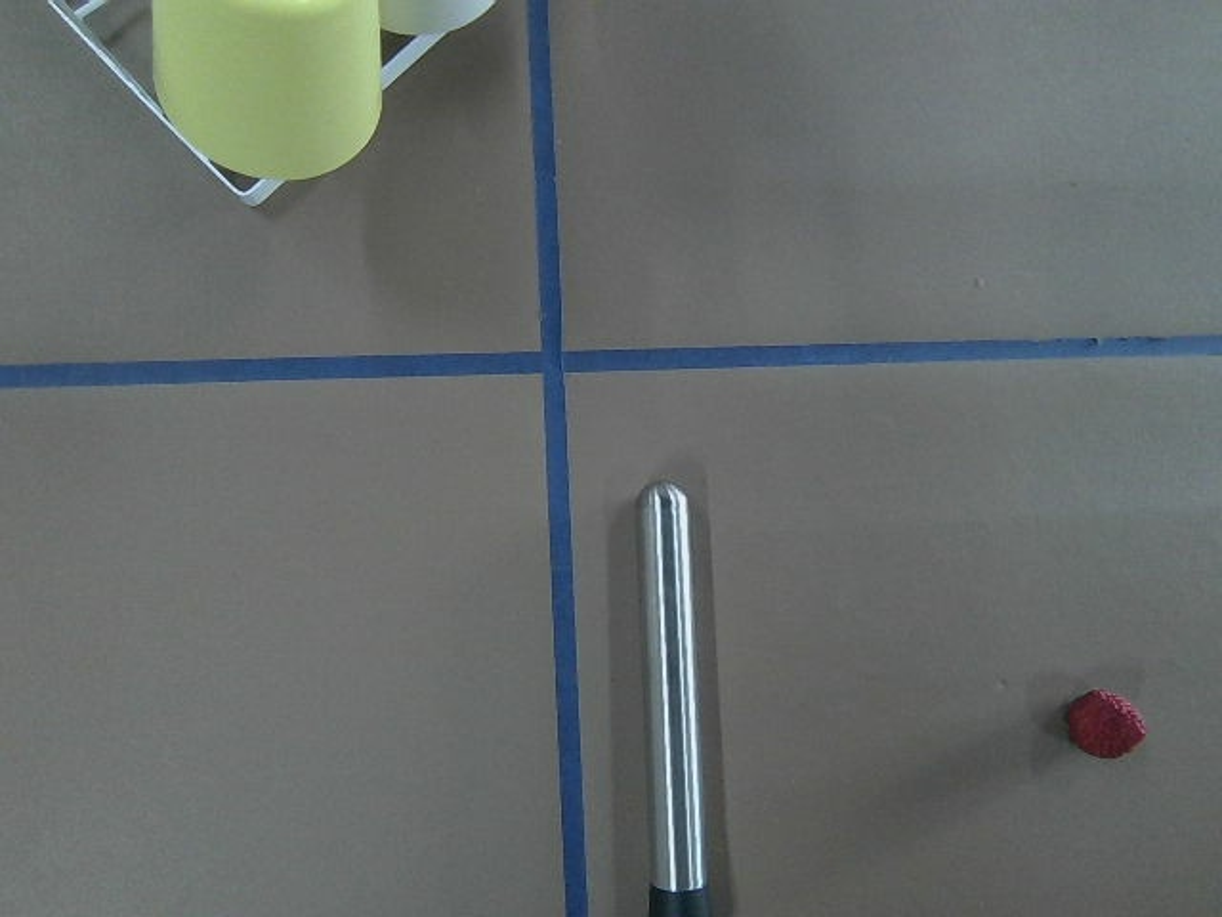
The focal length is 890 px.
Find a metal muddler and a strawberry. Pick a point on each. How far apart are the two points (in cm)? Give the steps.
Metal muddler: pixel (667, 700), depth ≈ 39.0 cm
Strawberry: pixel (1106, 726), depth ≈ 40.2 cm
Offset across the image ≈ 20.1 cm
Depth offset = 40.2 - 39.0 = 1.2 cm
Straight-line distance = √(offset across the image² + depth offset²) = √(20.1² + 1.2²) = 20.1 cm
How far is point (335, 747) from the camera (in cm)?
38.3
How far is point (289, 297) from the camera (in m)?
0.389
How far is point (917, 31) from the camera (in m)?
0.428
